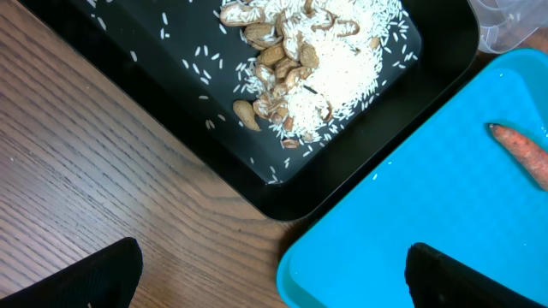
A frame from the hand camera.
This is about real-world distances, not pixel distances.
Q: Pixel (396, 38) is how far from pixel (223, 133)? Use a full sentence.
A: Pixel (396, 38) lies at a distance from pixel (223, 133) of about 14.7 centimeters.
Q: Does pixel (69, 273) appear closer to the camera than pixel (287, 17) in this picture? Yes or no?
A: yes
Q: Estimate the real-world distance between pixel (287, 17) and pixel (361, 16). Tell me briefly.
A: Pixel (287, 17) and pixel (361, 16) are 5.7 centimeters apart.
